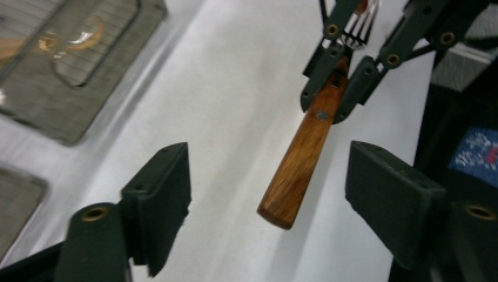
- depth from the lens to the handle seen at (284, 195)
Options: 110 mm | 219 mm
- 110 mm
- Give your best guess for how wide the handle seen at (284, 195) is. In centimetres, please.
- 1.4 cm
